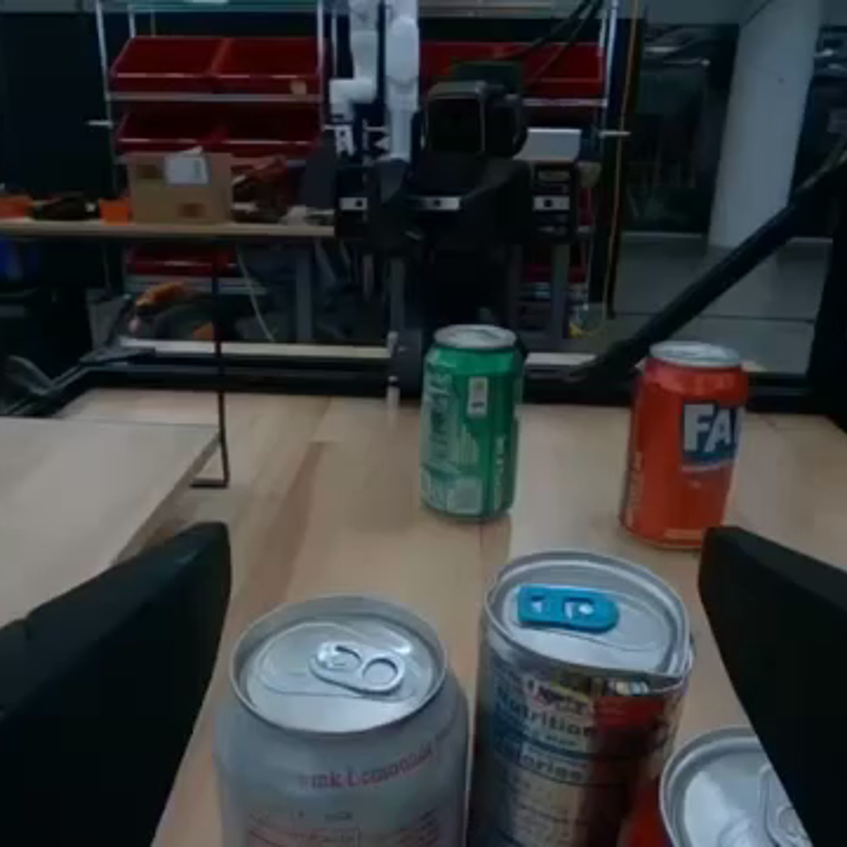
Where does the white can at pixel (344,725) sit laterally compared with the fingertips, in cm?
2.4 centimetres to the left
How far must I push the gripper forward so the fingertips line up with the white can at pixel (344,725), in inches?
1.7 inches
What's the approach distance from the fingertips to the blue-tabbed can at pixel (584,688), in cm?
4.8 centimetres
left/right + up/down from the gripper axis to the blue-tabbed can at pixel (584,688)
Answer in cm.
3.1 centimetres to the right / 6.0 centimetres down
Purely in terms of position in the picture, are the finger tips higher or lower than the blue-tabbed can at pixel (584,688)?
higher
